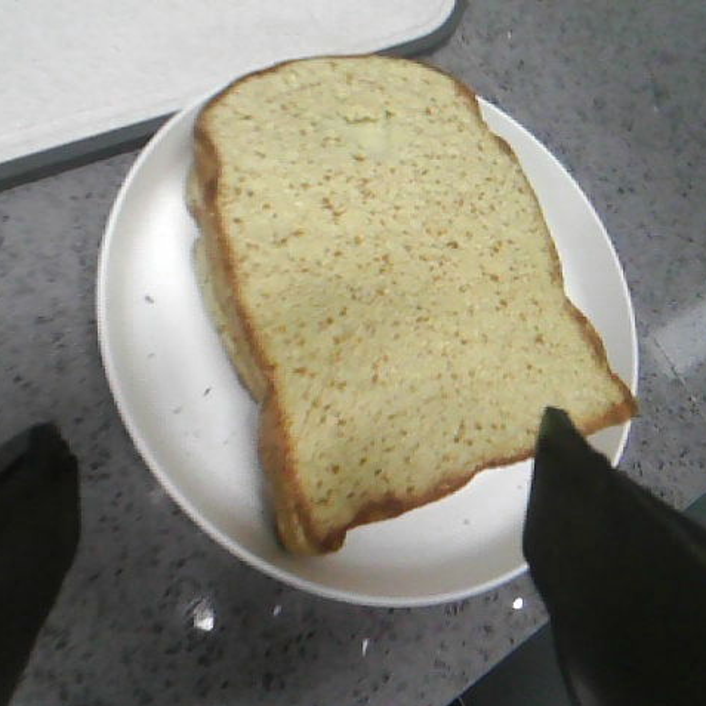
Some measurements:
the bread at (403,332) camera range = 20.8 centimetres.
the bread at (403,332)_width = 10.9 centimetres.
